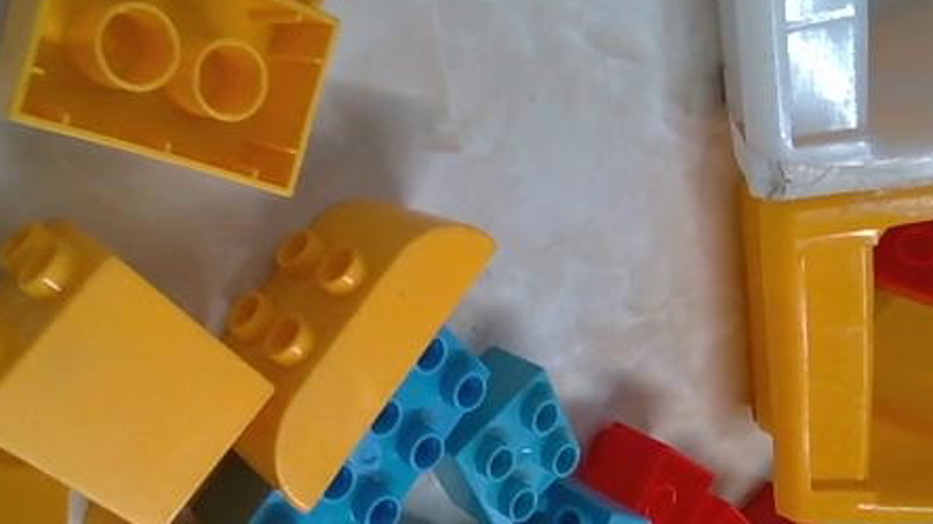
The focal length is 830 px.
Prompt: Suppose one were moved onto the camera's line of sight to the other, both keeping their distances. Which of the blue brick at column 510, row 449 or the long yellow lego at column 81, row 371 would do the blocking?
Response: the long yellow lego

Prompt: Suppose the long yellow lego at column 81, row 371 stays put and the blue brick at column 510, row 449 is blown toward it. Would the blue brick at column 510, row 449 drift to the right in the photo?
Response: no

Prompt: If a cursor moved straight across the picture from right to left, would it pass the yellow brick at column 371, row 280 before the long yellow lego at column 81, row 371?
Response: yes

Prompt: Sorting items by how far they are from the camera, closest first, does the long yellow lego at column 81, row 371 come after the blue brick at column 510, row 449?
Response: no

Prompt: If a waterline drawn on the image rose steadily from its bottom edge, which of the yellow brick at column 371, row 280 or the long yellow lego at column 81, row 371 would it reach first?
Response: the long yellow lego

